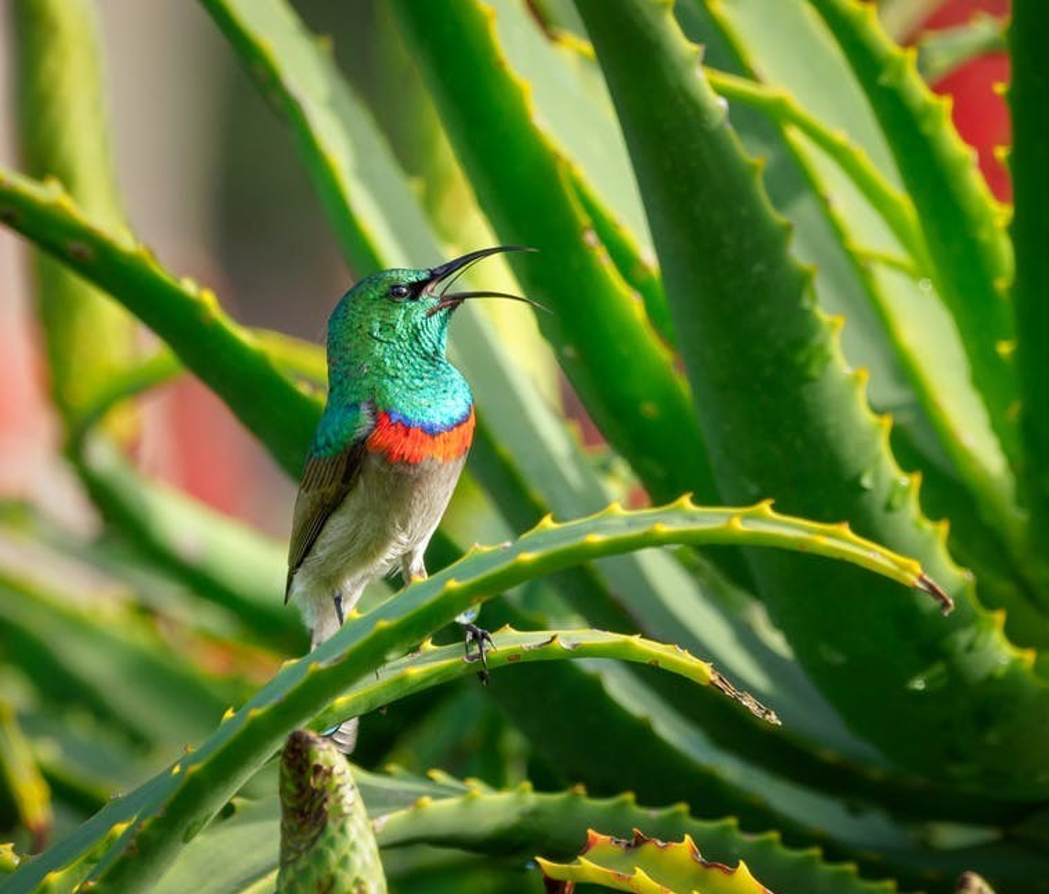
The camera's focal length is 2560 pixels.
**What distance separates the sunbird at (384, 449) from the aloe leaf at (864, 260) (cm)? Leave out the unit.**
12.2

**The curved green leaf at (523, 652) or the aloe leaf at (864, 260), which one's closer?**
curved green leaf

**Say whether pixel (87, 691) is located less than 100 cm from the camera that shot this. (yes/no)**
yes

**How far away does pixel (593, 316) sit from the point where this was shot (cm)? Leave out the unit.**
56.6

